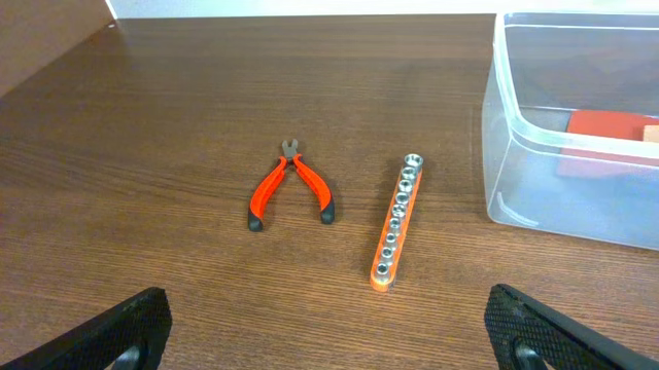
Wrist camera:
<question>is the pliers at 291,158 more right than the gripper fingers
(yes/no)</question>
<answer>No.</answer>
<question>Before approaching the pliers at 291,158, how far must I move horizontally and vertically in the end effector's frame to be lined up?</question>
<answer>To center the pliers at 291,158 on the tool axis, the gripper moves 37 millimetres to the left and 45 millimetres down.</answer>
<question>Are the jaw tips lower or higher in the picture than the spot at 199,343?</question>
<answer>In the picture, the jaw tips appear higher than the spot at 199,343.</answer>
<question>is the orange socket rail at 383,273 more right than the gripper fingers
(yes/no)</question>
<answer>Yes.</answer>
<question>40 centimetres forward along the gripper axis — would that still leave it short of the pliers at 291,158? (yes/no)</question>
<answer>No.</answer>
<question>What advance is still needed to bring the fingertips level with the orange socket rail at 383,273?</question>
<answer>It's 105 millimetres.</answer>
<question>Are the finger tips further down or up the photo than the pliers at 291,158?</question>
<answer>The finger tips are further down in the photo.</answer>
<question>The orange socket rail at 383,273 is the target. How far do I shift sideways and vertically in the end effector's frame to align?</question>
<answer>You'd move 36 millimetres to the right and 80 millimetres down.</answer>
